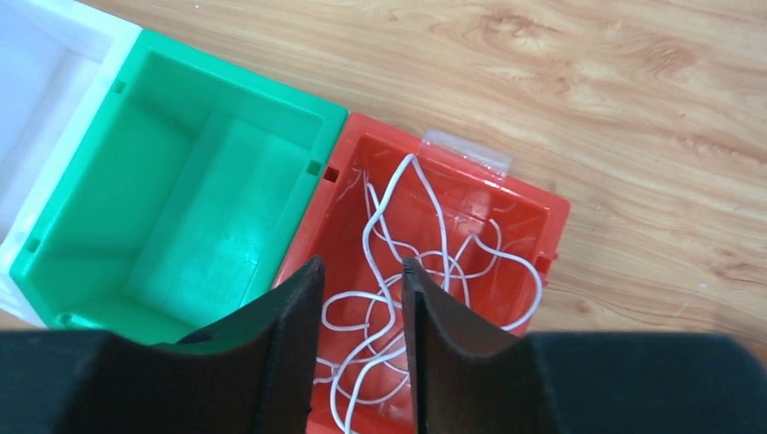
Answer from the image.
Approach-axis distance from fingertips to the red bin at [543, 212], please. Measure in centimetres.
Roughly 4.4 cm.
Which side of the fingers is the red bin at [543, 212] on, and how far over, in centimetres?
Right: 8.7 cm.
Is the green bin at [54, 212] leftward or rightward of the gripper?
Left.
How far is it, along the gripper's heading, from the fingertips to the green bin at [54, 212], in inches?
Roughly 1.6 in.
